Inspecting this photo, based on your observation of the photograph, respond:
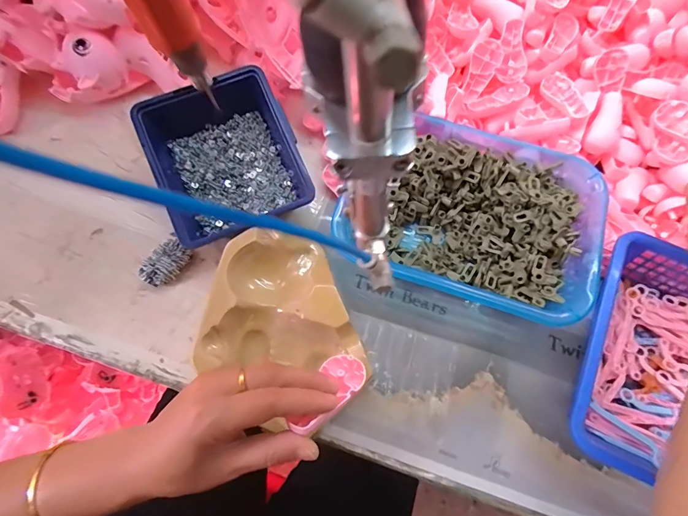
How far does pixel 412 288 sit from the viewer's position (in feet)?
1.325

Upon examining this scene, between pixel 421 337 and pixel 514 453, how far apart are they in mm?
137

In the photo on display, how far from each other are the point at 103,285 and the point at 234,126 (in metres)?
0.227

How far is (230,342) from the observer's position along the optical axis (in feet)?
1.171

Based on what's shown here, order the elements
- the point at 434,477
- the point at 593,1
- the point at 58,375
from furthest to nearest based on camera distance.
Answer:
the point at 58,375 → the point at 593,1 → the point at 434,477

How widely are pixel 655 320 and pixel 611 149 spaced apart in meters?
0.190

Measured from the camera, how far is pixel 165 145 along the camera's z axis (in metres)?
0.413

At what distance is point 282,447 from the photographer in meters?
0.235

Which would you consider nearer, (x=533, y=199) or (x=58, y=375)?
(x=533, y=199)

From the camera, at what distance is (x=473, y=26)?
425mm

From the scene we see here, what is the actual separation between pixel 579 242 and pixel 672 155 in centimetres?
14.2

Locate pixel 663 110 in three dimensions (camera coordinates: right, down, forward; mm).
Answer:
(333, -154, 383)

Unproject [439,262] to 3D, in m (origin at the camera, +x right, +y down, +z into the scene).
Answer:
(0.102, 0.005, 0.392)

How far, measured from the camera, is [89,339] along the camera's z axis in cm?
38.3

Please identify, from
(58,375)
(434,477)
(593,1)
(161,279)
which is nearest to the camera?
(434,477)

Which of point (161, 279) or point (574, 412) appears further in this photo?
point (161, 279)

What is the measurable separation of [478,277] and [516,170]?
116 mm

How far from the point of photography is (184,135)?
417 mm

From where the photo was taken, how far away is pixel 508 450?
35.5 cm

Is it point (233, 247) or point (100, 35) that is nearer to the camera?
point (233, 247)

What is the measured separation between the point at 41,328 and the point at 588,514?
0.570m

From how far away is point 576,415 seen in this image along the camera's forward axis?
309mm

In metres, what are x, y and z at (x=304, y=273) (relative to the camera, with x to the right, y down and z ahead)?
(-0.041, 0.016, 0.381)
